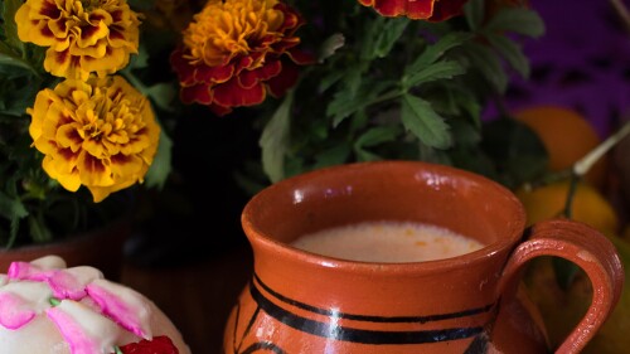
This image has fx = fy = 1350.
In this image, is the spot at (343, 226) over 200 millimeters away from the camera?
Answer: Yep
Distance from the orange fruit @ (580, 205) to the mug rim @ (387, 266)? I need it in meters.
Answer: Roughly 0.197 meters
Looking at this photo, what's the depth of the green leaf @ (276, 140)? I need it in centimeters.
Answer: Roughly 50.6 centimeters
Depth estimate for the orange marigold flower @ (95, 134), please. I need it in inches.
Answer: Roughly 17.1 inches
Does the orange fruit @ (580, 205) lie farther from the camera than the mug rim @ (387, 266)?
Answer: Yep
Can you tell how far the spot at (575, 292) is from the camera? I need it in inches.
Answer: Roughly 20.2 inches
